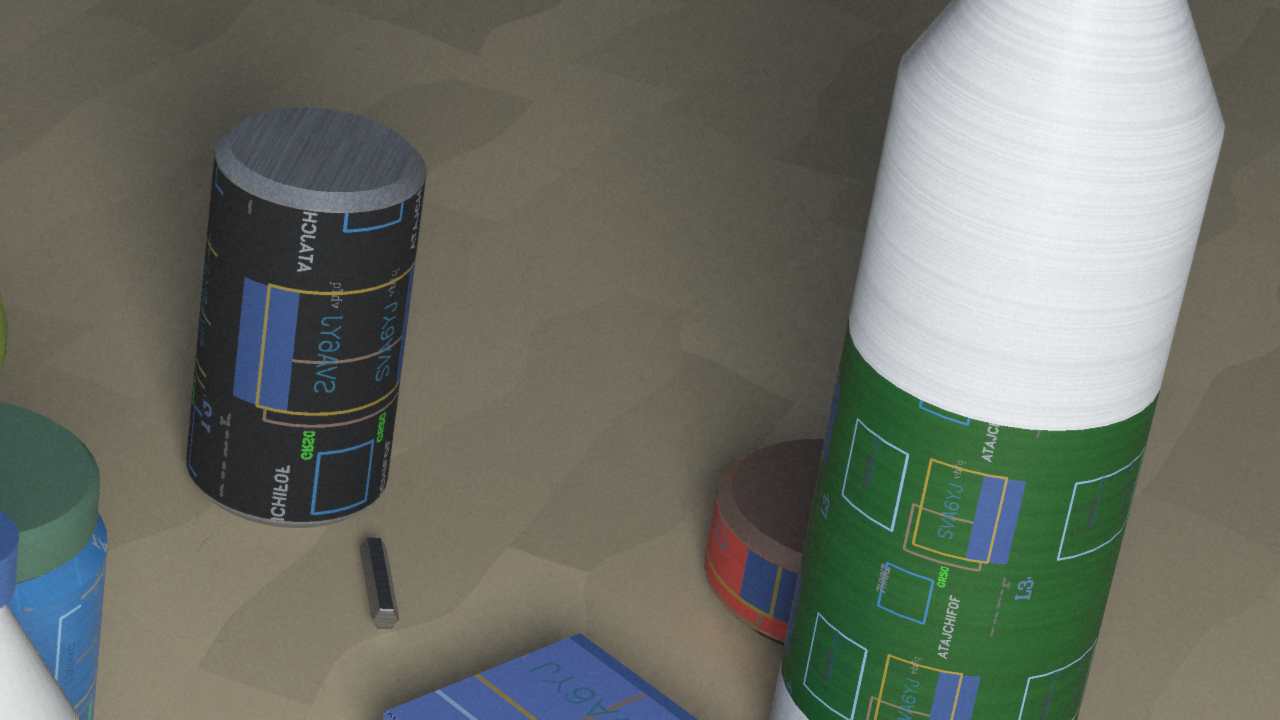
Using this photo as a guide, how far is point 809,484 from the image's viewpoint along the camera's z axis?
3.676ft

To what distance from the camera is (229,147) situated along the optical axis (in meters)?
1.076

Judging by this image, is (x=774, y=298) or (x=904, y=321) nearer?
(x=904, y=321)

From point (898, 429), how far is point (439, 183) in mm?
440

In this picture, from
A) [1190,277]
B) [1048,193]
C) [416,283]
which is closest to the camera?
[1048,193]

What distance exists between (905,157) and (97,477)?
0.227 metres

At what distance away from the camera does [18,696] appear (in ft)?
2.540

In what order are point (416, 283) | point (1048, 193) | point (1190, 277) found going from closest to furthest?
point (1048, 193) → point (416, 283) → point (1190, 277)

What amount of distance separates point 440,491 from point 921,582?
244 mm

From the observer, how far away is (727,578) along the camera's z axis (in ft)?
3.621

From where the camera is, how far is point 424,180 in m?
1.085

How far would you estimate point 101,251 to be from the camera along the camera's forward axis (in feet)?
4.134

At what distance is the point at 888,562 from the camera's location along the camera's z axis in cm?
95.7

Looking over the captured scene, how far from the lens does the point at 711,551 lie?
1.115m

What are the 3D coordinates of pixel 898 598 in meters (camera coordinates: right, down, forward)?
(0.071, 0.066, 0.959)

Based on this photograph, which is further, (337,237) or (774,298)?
(774,298)

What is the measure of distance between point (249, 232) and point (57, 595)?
0.785 feet

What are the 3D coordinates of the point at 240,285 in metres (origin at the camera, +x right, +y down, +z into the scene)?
(-0.124, -0.023, 1.078)

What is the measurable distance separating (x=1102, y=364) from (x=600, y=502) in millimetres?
278

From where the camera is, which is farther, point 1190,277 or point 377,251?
point 1190,277

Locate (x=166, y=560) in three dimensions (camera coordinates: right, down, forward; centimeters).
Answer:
(-14.9, 6.3, 109.2)

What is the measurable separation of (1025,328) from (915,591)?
0.088m

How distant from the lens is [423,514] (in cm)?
113.7
